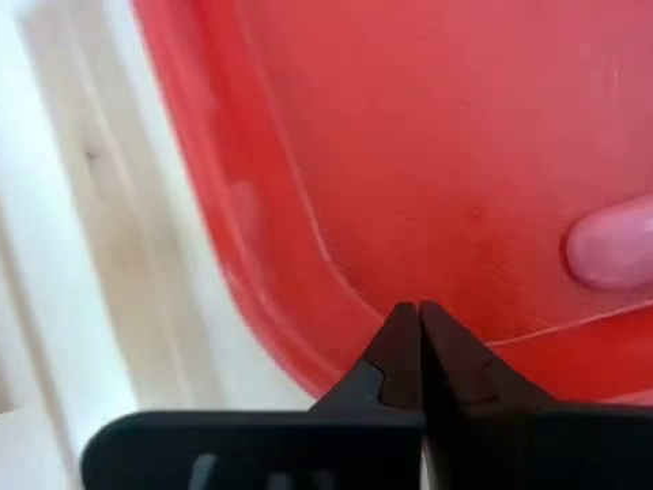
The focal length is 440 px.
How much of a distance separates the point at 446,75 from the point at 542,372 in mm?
80

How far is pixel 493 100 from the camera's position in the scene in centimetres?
10.8

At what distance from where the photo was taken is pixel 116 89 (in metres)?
0.151

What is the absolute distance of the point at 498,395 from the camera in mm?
59

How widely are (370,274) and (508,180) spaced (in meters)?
0.044

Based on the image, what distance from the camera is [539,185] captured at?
0.106 m

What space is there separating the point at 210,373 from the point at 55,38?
126 mm

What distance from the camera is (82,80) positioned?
0.512 feet

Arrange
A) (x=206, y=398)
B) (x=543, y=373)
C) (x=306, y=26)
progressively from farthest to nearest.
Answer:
1. (x=206, y=398)
2. (x=306, y=26)
3. (x=543, y=373)

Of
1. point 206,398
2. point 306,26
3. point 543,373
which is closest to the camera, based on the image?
point 543,373

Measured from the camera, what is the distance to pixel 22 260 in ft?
0.564

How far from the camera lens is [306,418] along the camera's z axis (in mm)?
34

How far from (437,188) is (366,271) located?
3.0 cm

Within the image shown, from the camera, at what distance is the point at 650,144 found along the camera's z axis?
9.6 centimetres

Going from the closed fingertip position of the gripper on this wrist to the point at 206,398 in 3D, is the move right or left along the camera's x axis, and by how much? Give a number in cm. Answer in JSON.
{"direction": "left", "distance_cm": 6.0}

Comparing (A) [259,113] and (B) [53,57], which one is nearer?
(A) [259,113]

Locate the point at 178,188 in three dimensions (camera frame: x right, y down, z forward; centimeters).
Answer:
(-4.7, -1.8, 14.5)

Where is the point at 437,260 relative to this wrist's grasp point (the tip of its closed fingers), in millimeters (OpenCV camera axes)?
(9, -16, 9)

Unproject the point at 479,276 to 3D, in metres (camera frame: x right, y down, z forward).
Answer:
(0.041, 0.008, 0.113)

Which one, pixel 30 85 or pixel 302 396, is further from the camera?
pixel 30 85

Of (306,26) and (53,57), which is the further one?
(53,57)

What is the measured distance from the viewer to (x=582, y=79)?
0.100 m

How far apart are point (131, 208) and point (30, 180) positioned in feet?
0.149

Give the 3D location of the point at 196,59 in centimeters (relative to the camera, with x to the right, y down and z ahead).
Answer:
(-3.7, -5.4, 13.2)

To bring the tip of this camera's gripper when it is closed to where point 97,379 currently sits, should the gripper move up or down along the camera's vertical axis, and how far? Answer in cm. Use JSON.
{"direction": "down", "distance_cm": 2.8}

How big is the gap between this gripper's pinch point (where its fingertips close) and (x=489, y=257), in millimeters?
28
